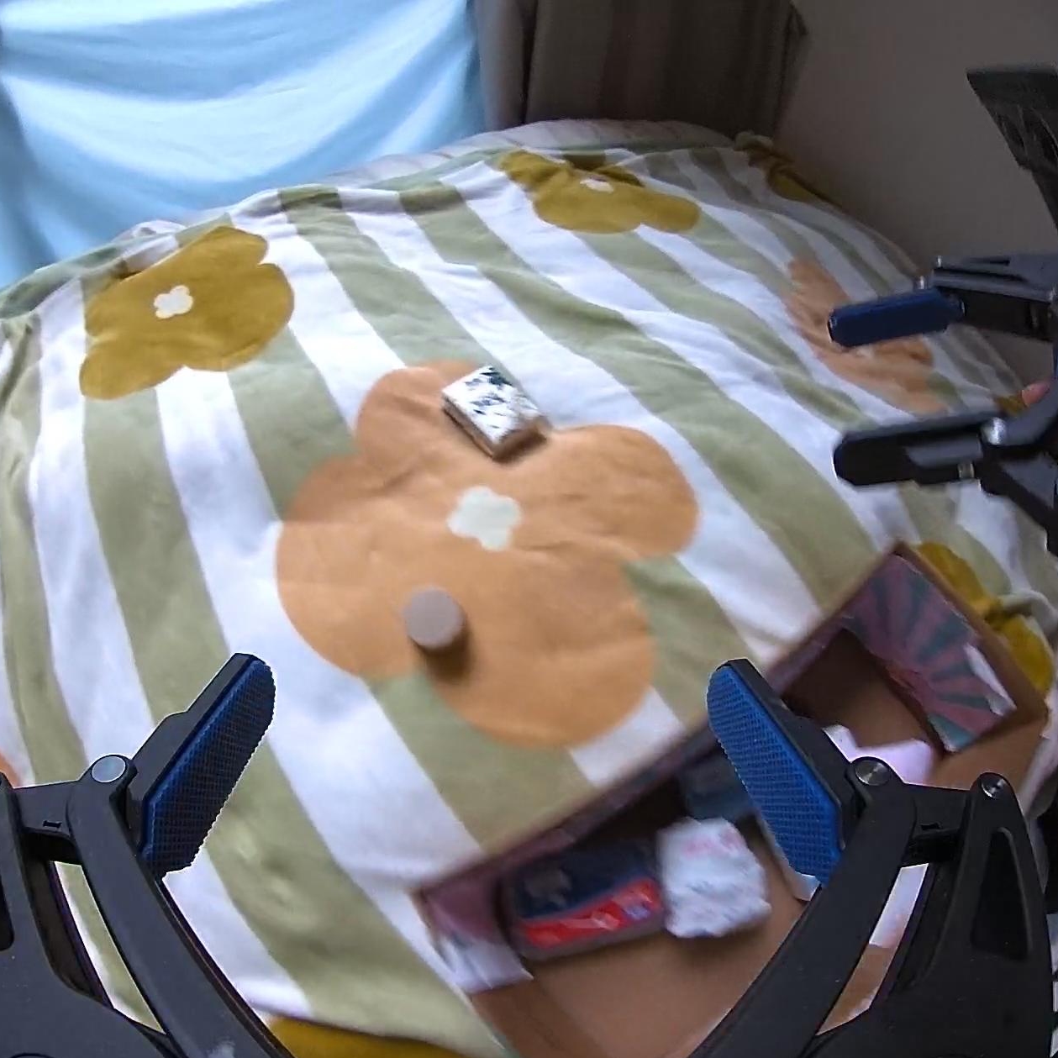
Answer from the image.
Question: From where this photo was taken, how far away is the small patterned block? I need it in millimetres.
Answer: 379

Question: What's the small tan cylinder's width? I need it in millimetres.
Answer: 39

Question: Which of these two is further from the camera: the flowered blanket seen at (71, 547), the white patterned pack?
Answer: flowered blanket

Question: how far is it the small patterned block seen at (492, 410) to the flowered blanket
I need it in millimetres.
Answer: 349

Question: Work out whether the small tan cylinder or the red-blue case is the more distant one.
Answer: small tan cylinder

